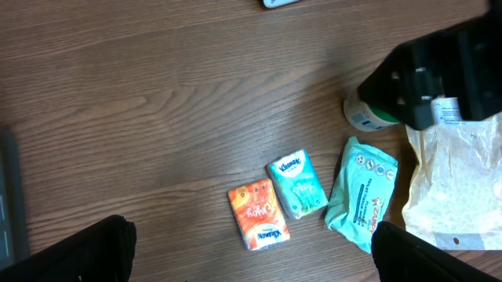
If a hand at the photo's centre retreats from the teal wipes pack @ (x=363, y=187), does it go right or left?
left
Left or right: which direction should I push the teal wipes pack @ (x=363, y=187) to widen its gap from the photo's centre line?
right
